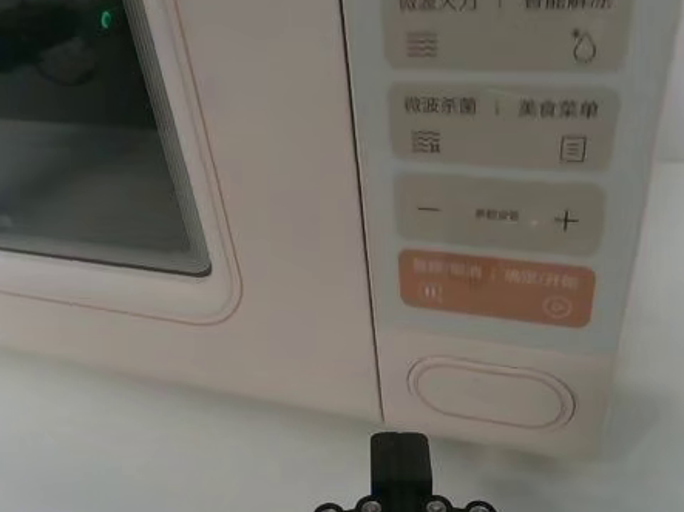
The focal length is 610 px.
Q: What distance is the oval cream button seen at (490, 394) from the camera at, in cm? Digits only.
A: 21.0
Q: Which is closer to where the photo was taken from, the spot at pixel (652, 338) or the spot at pixel (601, 219)?
A: spot at pixel (601, 219)
Q: Say the depth of the orange key seen at (496, 289). [cm] Digits only.
A: 18.6
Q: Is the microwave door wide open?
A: No, it's closed.
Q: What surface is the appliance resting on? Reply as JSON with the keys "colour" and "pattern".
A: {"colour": "white", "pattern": "plain"}
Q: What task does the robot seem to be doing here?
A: Operating a microwave, perhaps pressing a button
